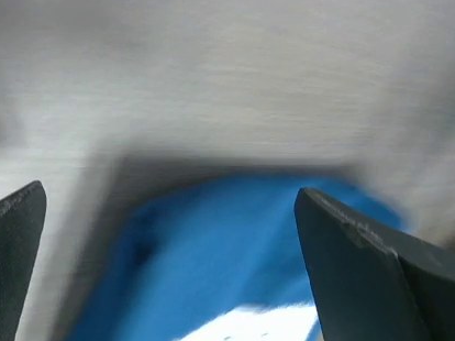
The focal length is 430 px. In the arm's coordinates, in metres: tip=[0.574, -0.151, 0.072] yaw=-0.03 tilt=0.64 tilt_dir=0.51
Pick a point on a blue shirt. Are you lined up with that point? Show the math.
Blue shirt: pixel (215, 296)
Where the gripper would land if lowered straight down: (118, 130)
Offset right in the image ≈ 0.035 m
Offset up in the image ≈ -0.101 m
Image right, in the arm's axes = (cos(yaw), sin(yaw)) = (cos(-0.03), sin(-0.03)) = (1.000, -0.030)
Image up, in the arm's axes = (-sin(yaw), cos(yaw)) = (0.030, 1.000)
Move = offset right · image right + offset up · image up = 0.035 · (1.000, -0.030) + (-0.101) · (0.030, 1.000) = (0.032, -0.102) m
Target = tip + move = (0.574, -0.151) + (0.032, -0.102) = (0.606, -0.253) m
Length of the move = √(0.032² + (-0.102)²) = 0.107 m
Lined up (within 0.02 m)? 0.107 ≥ 0.02, so no
